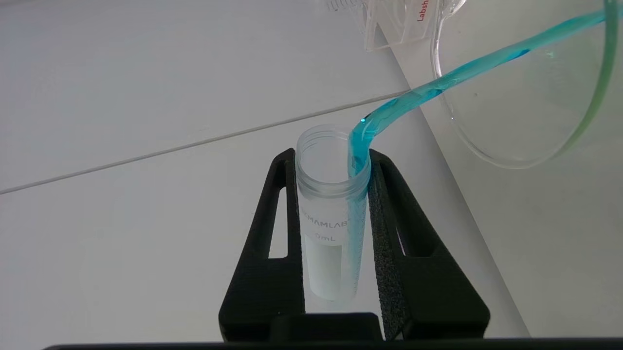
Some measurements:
What's the camera's distance to point [40, 46], in inches? No need to be exact. Tell me briefly.
20 inches from the camera.
Kindly provide the distance between point [231, 47] and point [40, 46]. Report lengths in inches. No need to be exact. Tell me briefly.
Estimated: 13 inches.
If I'm looking through this camera, how far away is point [485, 37], in inches? No need to be exact. Tell me briefly.
10 inches.
How distant is point [585, 319] from point [212, 185], in inches? No need to be exact. Answer in a sentence.
My estimate is 15 inches.
Is point [585, 319] set back farther from the camera than point [231, 47]?
No
How far into the scene is point [131, 296], counting from the camera, in inches? No need to be exact. Tell me briefly.
14 inches.
is point [212, 185] further away than 20 inches from cam
No
Estimate, in the real 3D scene, the distance from point [131, 296] to point [485, 37]. Report lengths in inches. No need to be exact. Answer in a sentence.
That's roughly 18 inches.
